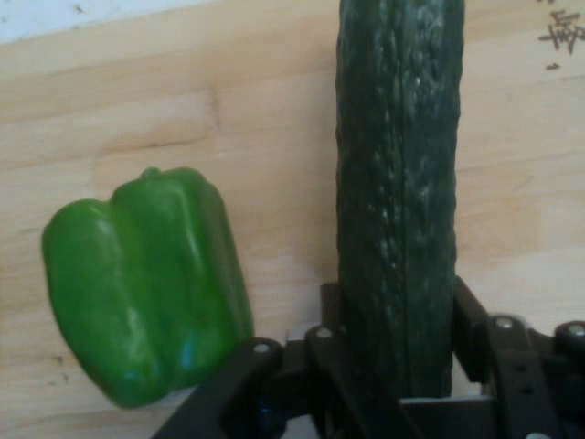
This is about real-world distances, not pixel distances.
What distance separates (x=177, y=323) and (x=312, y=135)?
0.348 feet

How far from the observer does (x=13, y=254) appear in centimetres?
26.4

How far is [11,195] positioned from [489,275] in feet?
0.73

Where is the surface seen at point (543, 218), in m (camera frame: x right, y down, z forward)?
(0.102, 0.000, 0.227)

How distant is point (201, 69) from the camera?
26.5 cm

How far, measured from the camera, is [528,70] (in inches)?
9.36

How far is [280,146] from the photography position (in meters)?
0.25

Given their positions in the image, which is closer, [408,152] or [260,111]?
[408,152]

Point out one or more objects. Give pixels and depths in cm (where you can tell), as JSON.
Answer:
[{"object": "long dark green cucumber", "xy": [398, 183], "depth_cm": 14.5}, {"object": "green bell pepper", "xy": [137, 283]}]

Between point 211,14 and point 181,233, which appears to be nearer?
point 181,233

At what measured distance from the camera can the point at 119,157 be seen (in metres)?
0.26

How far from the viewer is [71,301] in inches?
7.25

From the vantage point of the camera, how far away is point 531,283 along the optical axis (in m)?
0.22

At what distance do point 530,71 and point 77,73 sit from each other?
0.21m

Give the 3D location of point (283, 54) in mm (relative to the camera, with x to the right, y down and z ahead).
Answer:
(-4, -77, 258)

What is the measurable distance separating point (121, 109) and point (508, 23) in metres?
0.18

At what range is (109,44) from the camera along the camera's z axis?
27.4cm

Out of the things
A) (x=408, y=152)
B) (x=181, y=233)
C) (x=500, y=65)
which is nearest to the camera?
(x=408, y=152)
